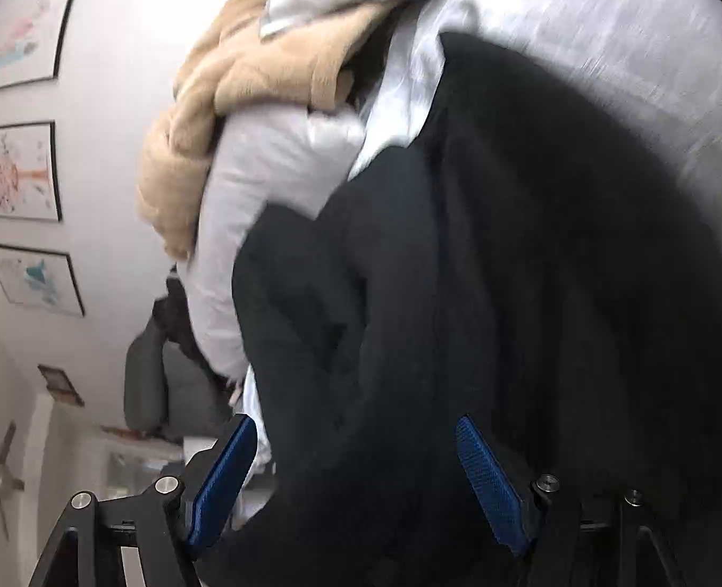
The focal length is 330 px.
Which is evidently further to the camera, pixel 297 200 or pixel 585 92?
pixel 297 200

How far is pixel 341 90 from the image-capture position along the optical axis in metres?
0.42

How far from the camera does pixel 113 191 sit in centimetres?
98.4

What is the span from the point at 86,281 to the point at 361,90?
159.7cm

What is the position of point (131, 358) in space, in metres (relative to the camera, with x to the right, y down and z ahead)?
(-1.131, 0.287, 1.309)

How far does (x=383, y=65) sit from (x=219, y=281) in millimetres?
516

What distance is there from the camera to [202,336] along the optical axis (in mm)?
827

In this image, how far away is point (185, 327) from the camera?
118.3cm

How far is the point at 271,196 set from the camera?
18.43 inches

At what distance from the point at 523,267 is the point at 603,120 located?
91 mm

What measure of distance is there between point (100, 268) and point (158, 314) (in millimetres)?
409

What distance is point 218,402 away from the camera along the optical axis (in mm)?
1224

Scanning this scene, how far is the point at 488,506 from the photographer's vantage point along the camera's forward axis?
7.5 centimetres

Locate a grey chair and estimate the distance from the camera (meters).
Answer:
(153, 383), 1.166 meters

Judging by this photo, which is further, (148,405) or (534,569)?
(148,405)

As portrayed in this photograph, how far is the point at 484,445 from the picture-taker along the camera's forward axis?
8.8 centimetres

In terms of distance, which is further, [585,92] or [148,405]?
[148,405]

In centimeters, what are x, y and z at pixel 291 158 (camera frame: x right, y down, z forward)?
(-9.5, -18.8, 42.0)
